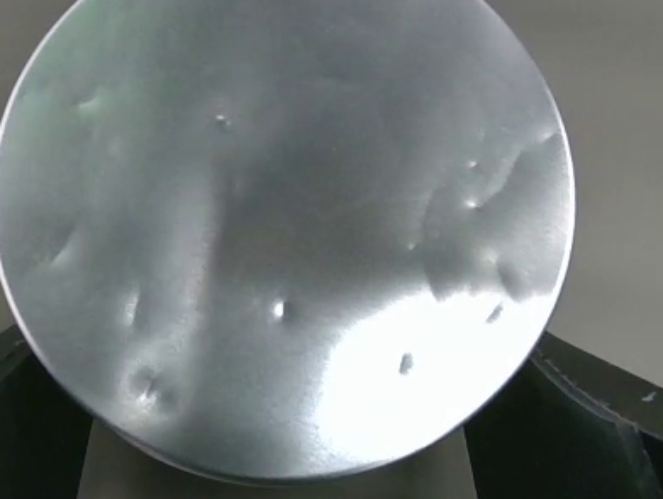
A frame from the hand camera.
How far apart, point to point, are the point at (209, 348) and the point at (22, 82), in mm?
roughly 47 millimetres
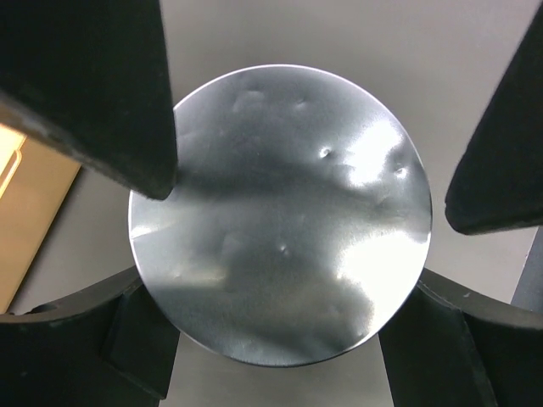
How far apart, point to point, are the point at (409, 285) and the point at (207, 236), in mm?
roughly 54 millimetres
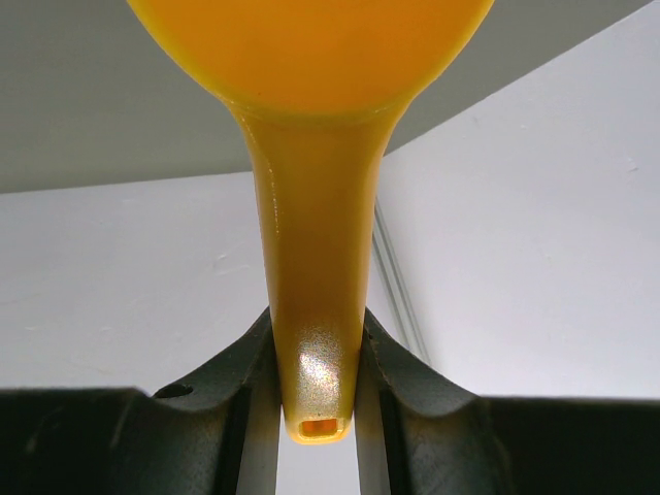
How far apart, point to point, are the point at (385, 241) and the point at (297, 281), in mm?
roughly 719 millimetres
